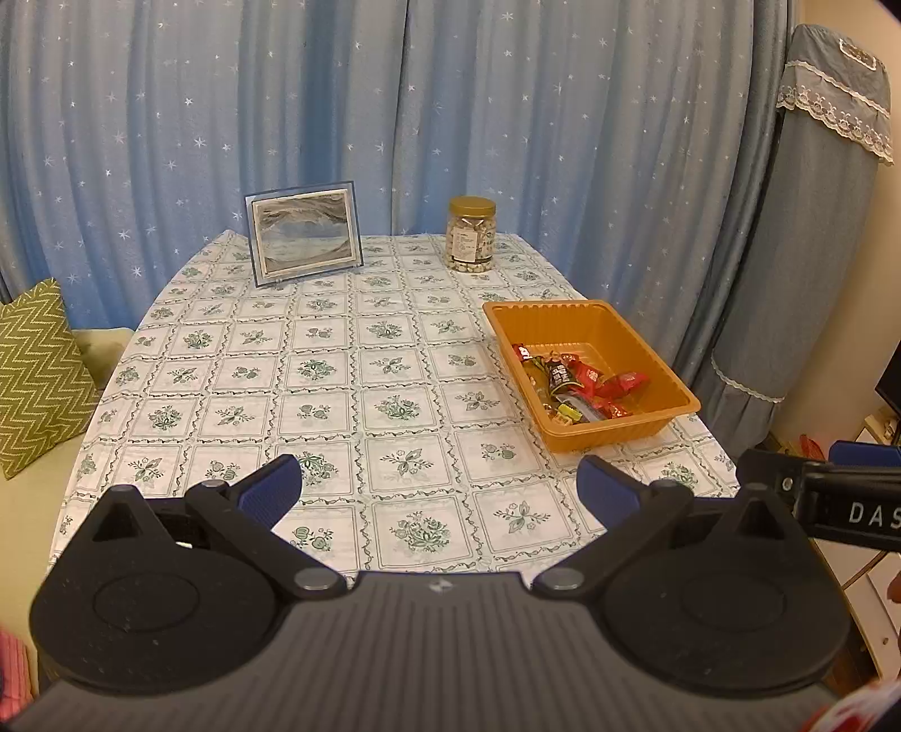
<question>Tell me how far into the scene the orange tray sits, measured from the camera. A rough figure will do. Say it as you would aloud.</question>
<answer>Twenty-six inches</answer>
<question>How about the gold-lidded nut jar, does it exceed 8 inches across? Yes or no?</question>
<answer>No</answer>
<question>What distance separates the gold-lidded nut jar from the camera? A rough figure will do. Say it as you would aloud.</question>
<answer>Thirty-two inches</answer>
